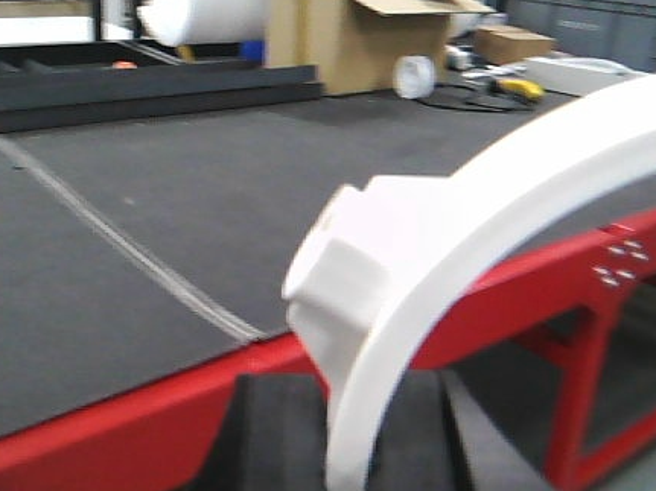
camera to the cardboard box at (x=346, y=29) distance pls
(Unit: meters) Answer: 1.69 m
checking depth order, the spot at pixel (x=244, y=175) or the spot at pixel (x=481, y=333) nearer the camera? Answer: the spot at pixel (x=481, y=333)
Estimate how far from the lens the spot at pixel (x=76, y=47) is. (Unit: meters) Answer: 2.31 m
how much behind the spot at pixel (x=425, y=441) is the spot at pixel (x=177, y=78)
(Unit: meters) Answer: 1.39 m
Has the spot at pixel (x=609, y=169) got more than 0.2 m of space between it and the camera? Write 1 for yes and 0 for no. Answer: 0
